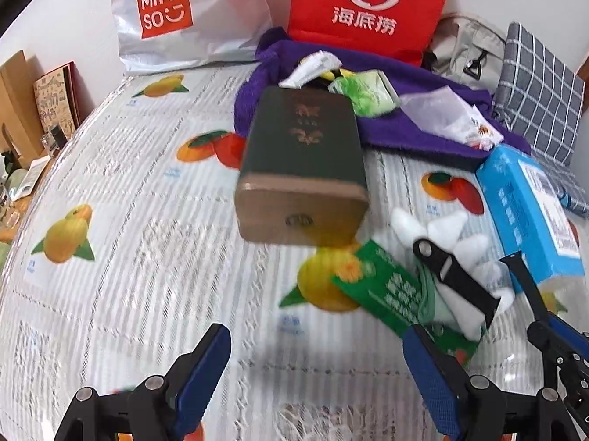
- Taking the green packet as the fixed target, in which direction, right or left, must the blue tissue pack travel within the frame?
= left
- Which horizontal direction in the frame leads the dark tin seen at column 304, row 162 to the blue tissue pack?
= right
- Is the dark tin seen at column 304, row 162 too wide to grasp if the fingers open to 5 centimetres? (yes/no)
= yes
